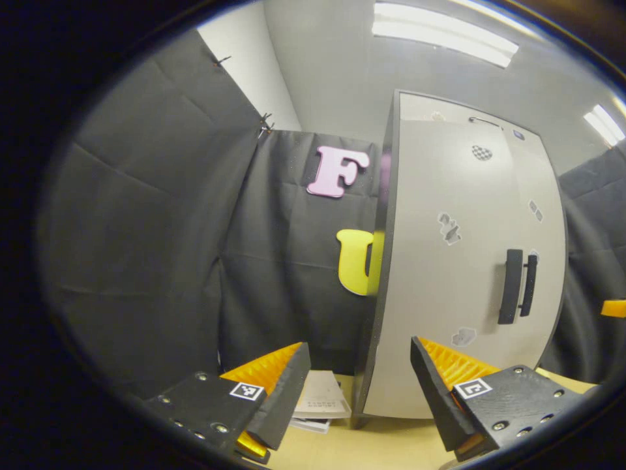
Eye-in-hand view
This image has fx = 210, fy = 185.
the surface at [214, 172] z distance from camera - 83 cm.
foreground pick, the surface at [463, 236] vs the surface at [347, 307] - The surface at [463, 236].
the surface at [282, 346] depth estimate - 85 cm.
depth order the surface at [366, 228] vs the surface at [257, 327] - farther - The surface at [366, 228].
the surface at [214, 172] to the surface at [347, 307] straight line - 92 cm.
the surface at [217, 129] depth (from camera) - 79 cm.
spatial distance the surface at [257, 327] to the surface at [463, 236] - 91 cm.
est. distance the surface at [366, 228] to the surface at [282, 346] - 78 cm.
